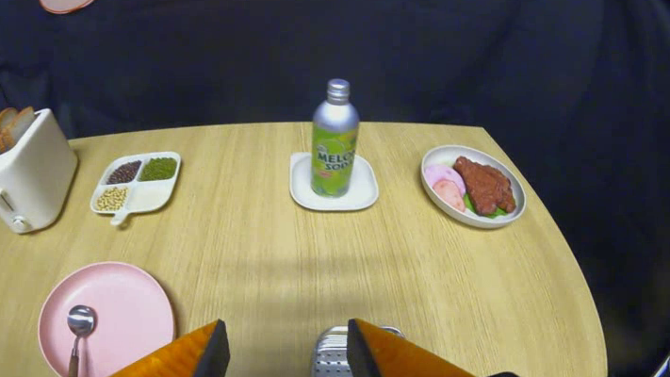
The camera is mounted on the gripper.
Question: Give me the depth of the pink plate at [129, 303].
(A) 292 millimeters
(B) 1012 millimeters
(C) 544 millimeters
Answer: (A)

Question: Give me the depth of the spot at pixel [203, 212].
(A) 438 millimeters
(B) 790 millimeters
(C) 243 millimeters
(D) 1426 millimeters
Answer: (A)

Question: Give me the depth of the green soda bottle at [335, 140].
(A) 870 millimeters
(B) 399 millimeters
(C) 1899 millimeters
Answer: (B)

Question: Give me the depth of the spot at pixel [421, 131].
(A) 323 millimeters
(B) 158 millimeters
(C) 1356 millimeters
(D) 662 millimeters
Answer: (D)

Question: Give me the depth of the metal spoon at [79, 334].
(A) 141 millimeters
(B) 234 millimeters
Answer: (B)

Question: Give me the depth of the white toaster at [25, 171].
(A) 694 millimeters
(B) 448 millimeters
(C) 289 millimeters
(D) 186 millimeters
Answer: (C)

